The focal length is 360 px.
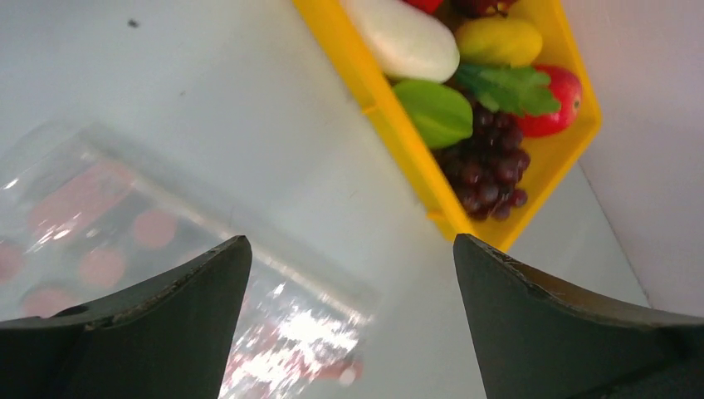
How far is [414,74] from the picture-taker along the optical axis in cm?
30.3

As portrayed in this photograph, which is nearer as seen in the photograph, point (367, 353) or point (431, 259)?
point (367, 353)

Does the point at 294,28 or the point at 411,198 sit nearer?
the point at 294,28

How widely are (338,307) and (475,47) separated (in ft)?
0.890

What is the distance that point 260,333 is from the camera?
0.296 m

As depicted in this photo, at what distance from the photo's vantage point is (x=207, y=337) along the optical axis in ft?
0.352

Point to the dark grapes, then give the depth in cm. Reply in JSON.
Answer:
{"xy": [491, 170], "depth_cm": 33.9}

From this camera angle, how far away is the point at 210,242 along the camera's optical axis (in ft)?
0.898

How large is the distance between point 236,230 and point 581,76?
15.73 inches

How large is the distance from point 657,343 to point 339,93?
0.299 m

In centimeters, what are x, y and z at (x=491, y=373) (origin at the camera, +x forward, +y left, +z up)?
(10.9, -4.2, -5.3)

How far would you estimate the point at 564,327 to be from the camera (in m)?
0.072

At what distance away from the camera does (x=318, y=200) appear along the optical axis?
31.5cm

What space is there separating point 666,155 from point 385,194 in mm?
361

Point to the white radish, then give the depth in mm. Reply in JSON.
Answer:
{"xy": [403, 37], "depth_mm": 286}

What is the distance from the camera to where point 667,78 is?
0.370 m

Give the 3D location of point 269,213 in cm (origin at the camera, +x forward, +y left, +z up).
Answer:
(29.5, 7.0, -1.1)

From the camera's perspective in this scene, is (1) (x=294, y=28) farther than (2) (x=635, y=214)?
No

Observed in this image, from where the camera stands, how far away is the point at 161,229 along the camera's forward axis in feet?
0.843
